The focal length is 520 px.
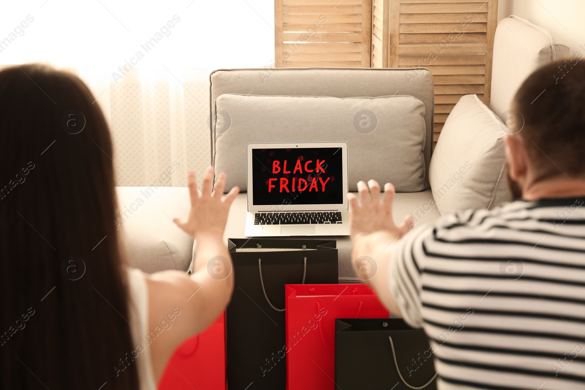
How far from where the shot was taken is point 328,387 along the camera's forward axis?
1.45m

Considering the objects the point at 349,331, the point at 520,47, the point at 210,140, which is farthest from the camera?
the point at 210,140

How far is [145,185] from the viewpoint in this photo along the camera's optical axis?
9.98ft

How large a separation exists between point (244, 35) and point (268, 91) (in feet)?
2.60

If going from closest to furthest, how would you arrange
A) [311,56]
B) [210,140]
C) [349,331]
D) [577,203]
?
1. [577,203]
2. [349,331]
3. [210,140]
4. [311,56]

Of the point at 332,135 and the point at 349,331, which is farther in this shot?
the point at 332,135

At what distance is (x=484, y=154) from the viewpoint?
1.64m

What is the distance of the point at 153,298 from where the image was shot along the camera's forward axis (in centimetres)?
67

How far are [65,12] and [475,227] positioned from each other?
276 centimetres

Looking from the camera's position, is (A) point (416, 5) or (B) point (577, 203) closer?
(B) point (577, 203)

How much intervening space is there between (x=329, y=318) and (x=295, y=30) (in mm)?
1767

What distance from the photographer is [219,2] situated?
278 centimetres

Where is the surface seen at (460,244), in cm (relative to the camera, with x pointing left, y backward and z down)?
(-20, -63, 6)

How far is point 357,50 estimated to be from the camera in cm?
282

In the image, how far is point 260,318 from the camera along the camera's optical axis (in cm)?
153

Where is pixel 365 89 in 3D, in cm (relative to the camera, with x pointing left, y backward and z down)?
(-31, -218, -44)

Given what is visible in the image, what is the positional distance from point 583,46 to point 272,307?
1.37m

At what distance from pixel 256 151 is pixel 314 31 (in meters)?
1.16

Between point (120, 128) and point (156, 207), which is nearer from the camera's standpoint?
point (156, 207)

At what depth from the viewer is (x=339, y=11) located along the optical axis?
2.75m

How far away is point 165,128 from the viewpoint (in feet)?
9.71

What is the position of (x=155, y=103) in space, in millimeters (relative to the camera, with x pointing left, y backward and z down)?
(766, -2916, -513)

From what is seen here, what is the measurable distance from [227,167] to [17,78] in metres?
1.46
